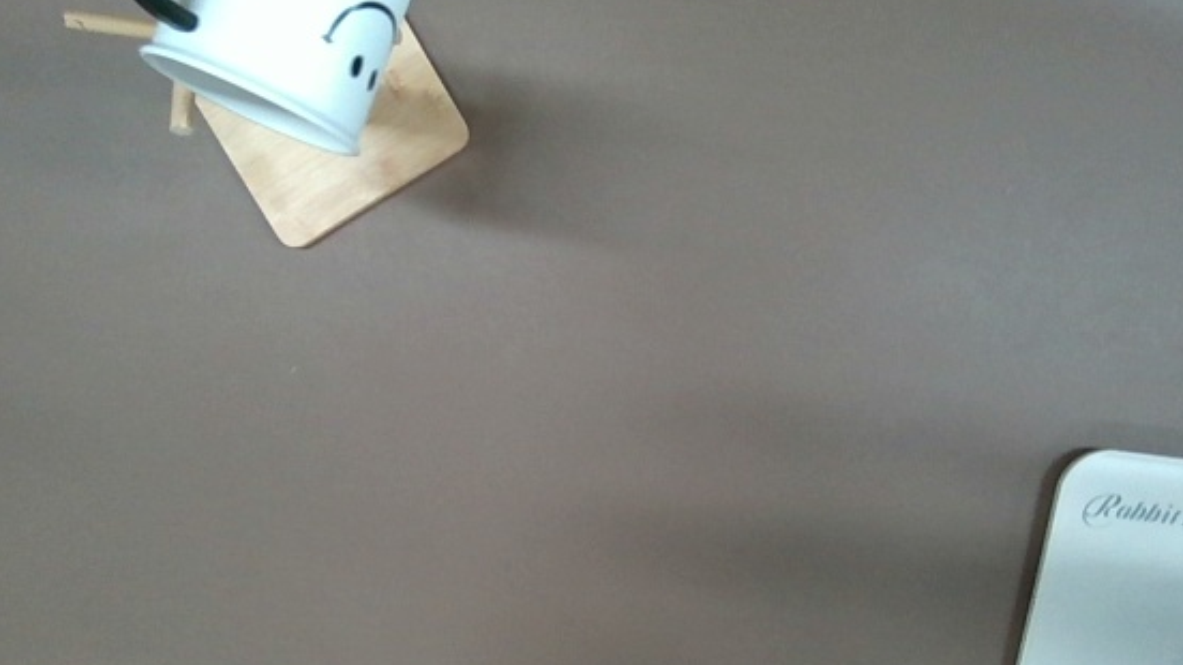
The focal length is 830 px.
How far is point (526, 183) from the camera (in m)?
0.611
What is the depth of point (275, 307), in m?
0.629
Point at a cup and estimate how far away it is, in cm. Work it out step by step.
Position in the image: (281, 11)
Endpoints: (157, 28), (399, 28)
Span in pixels = 399 - 157 = 242 px
Real span: about 8.8 cm
Distance = focal length * real span / span in pixels = 830 * 8.8 / 242 = 30.2 cm
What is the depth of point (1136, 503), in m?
0.635
